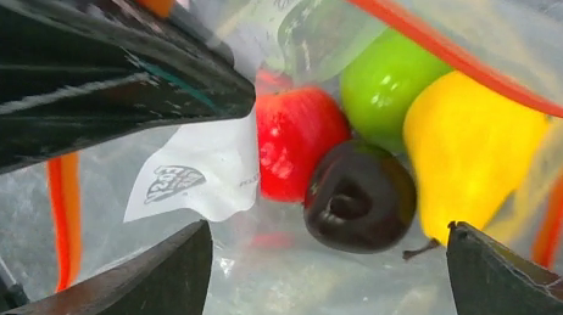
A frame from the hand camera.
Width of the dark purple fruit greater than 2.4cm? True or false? true
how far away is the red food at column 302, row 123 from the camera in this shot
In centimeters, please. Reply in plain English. It's 28cm away.
